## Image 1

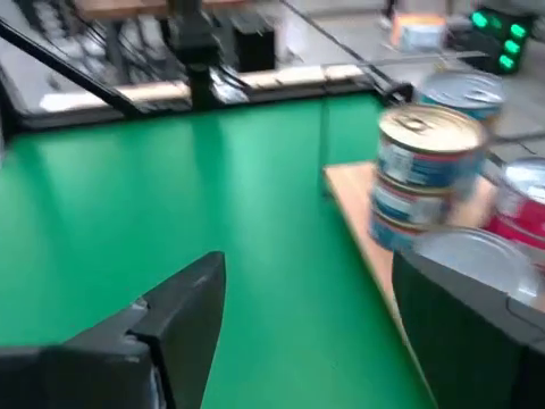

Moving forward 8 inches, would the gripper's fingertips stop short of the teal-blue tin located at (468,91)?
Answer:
yes
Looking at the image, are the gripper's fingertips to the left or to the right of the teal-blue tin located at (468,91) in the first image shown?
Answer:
left
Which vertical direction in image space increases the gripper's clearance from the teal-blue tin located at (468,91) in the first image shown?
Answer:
down
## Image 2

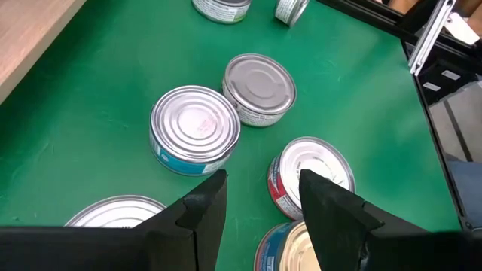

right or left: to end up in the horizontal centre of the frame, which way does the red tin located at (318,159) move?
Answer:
left
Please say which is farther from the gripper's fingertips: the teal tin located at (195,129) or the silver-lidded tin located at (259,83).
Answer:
silver-lidded tin
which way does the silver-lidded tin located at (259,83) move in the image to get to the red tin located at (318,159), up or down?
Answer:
down
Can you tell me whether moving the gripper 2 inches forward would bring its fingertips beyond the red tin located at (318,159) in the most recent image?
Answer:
no
